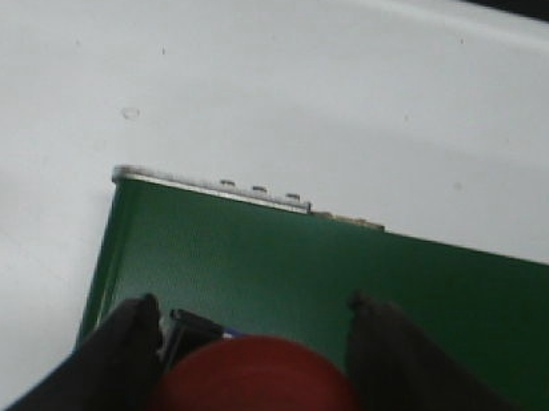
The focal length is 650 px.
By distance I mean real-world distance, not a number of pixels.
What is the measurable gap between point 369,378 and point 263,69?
260 mm

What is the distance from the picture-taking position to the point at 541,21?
0.395 m

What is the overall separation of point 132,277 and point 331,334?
3.14 inches

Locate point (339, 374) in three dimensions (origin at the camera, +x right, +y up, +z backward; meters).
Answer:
(0.011, -0.028, -0.110)

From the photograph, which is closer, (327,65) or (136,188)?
(136,188)

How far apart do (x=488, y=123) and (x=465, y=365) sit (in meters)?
0.159

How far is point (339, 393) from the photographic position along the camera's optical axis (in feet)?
0.346

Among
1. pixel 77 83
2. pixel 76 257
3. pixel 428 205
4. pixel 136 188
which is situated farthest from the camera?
pixel 428 205

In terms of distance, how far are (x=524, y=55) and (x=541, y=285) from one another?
0.166m

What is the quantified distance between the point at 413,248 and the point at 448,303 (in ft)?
0.086

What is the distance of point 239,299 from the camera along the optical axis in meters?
0.252

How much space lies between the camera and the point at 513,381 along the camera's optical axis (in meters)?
0.267

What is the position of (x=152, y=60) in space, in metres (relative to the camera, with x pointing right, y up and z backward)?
(-0.064, 0.076, -0.339)

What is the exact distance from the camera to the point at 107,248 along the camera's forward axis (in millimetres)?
249

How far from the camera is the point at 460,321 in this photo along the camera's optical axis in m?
0.268

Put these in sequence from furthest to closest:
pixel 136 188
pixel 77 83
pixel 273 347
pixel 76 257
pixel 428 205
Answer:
1. pixel 428 205
2. pixel 77 83
3. pixel 76 257
4. pixel 136 188
5. pixel 273 347

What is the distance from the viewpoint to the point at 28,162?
0.313 meters

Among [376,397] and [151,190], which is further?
[151,190]

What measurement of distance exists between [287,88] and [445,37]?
0.102m

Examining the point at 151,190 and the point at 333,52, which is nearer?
the point at 151,190

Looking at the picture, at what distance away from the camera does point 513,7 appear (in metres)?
0.394

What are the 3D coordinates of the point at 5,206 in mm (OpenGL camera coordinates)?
(-127, -1, -306)

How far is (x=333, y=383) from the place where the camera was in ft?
0.349
